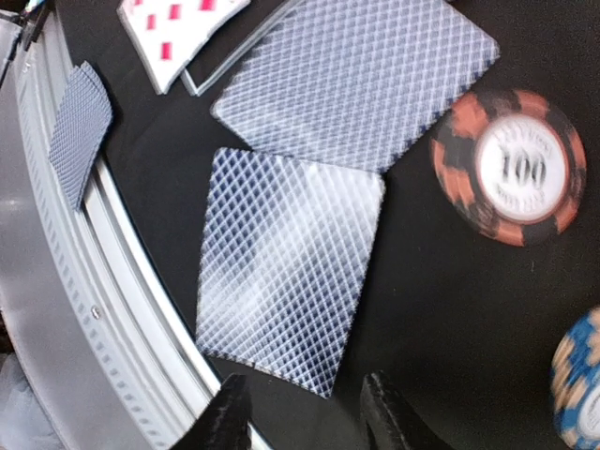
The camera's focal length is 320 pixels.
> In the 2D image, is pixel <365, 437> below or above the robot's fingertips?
Pixel <365, 437> appears below the robot's fingertips in the 2D image.
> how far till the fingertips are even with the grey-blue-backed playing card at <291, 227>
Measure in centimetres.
Roughly 3.8 cm ahead of the tips.
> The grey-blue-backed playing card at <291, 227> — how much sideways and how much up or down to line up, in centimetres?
The offset is 0.5 cm to the left and 3.8 cm up.
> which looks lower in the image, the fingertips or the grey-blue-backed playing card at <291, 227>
In the image, the fingertips appear lower than the grey-blue-backed playing card at <291, 227>.
